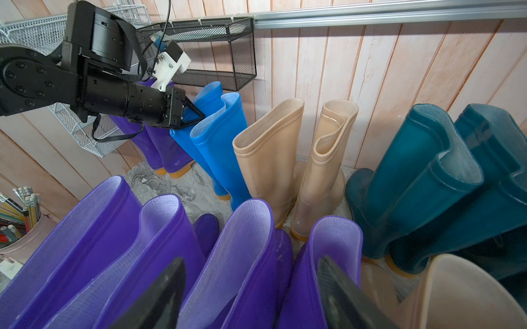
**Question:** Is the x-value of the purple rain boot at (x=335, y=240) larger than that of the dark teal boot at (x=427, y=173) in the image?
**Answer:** no

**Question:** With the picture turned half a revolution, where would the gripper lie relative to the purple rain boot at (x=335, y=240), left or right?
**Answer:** right

